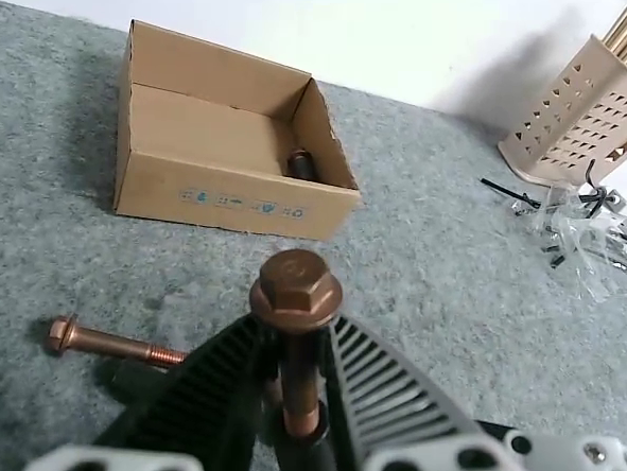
Does the held bolt seen at (296, 289) sit beyond the 200 mm mark from the camera? True or false? -> false
Which one is closer to the lens, point (298, 382) or point (85, 166), in this image? Tell me briefly. -> Point (298, 382) is in front.
Judging from the image, how far is point (85, 166) from the held bolt seen at (296, 289)? In mm, please. Tell me briefly. -> I'd say 254 mm.
